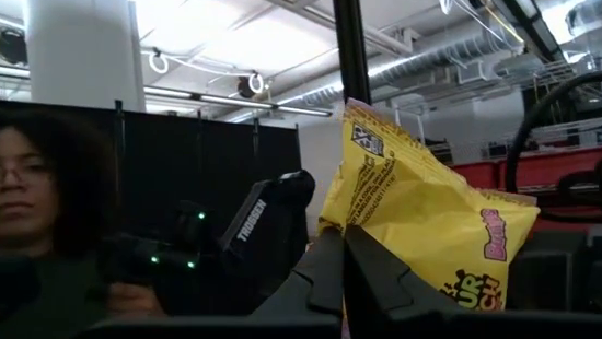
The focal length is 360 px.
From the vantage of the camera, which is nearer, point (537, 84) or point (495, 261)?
point (495, 261)

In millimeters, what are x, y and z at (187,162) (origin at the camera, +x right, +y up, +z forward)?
(-706, 43, 2211)

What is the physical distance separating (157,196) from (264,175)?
920mm

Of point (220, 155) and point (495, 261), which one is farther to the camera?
point (220, 155)

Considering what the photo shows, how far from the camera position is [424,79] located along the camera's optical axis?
464.3 cm

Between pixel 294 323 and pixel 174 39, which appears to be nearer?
pixel 294 323

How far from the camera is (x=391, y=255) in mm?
82

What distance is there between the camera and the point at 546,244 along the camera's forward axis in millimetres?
185

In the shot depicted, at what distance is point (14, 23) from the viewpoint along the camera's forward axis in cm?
314.4

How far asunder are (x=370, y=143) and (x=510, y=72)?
4807mm

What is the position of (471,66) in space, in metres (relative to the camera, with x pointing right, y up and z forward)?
(2.096, 1.272, 4.390)

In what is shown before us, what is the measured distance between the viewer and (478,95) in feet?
13.971

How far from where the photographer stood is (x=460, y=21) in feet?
13.453

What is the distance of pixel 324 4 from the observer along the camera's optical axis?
363.7 centimetres

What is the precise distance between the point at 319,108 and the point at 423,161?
507.1cm

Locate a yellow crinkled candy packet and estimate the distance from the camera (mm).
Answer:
[417, 218], 117 mm

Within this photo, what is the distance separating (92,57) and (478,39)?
151.63 inches

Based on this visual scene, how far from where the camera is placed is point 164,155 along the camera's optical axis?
2089mm
